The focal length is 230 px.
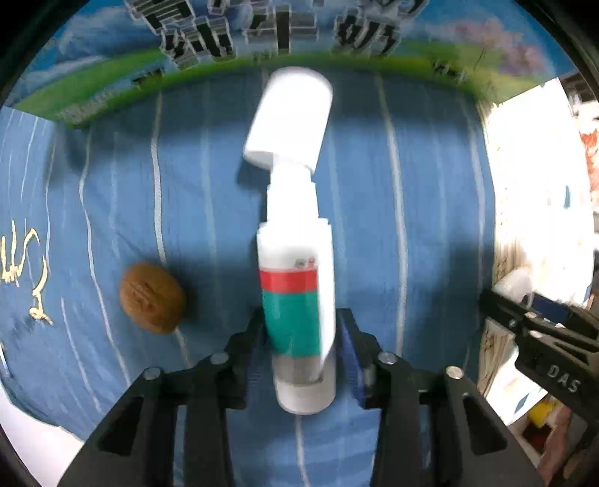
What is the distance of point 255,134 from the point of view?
0.085 metres

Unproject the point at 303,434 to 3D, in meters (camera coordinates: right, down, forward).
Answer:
(0.002, 0.136, 0.133)

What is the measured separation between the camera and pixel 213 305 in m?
0.115

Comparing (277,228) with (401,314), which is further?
(401,314)

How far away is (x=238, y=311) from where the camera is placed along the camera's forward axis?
0.381ft

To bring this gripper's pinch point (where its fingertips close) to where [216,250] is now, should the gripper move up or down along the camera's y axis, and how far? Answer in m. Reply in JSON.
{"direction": "up", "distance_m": 0.036}

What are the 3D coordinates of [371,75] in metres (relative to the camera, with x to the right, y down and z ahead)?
(0.039, -0.099, 0.096)

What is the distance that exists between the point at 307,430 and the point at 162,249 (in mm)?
157

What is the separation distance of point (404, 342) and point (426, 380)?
5.9cm

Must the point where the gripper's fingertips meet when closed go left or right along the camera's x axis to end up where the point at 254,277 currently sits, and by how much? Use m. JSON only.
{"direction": "left", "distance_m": 0.023}

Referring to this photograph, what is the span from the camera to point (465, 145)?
4.03 inches

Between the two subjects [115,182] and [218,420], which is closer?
[218,420]

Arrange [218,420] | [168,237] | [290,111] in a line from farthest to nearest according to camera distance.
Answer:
[168,237] > [290,111] > [218,420]

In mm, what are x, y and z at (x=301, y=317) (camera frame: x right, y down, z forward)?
(0, 26, 91)

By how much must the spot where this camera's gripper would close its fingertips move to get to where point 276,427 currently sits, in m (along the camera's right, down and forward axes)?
(-0.018, 0.092, 0.000)

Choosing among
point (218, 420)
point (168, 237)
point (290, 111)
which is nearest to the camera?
point (218, 420)

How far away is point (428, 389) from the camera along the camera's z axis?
61 millimetres

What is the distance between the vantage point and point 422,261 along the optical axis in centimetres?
11.4

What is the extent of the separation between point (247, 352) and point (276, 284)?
29mm

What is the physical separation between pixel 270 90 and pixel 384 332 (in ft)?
0.454

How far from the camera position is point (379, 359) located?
0.075m

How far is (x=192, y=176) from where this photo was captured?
10.3 cm

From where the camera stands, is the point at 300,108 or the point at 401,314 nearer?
the point at 300,108

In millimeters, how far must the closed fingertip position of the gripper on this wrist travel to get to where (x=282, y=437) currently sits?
106

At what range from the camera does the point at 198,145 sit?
0.101 meters

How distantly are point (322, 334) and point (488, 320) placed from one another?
12.3 cm
